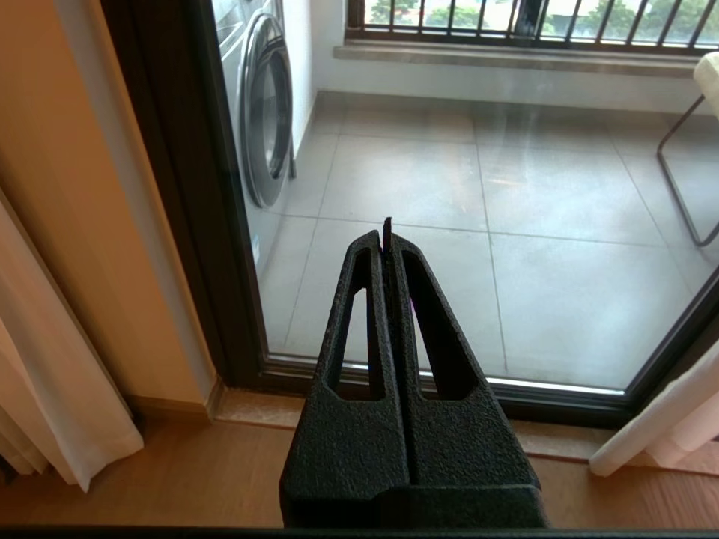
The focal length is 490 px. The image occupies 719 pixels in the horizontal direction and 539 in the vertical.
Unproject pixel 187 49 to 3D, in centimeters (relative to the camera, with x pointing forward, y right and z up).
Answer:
(62.8, -22.4, 28.6)

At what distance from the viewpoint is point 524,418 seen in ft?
4.21

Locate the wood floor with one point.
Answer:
(221, 479)

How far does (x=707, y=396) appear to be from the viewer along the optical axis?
87.0cm

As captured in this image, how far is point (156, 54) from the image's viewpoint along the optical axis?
2.076ft

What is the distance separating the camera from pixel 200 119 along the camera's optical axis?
699 millimetres

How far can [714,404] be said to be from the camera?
3.037 feet

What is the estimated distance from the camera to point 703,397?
873mm

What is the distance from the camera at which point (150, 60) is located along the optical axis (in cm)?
63.7

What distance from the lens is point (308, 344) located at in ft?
3.98
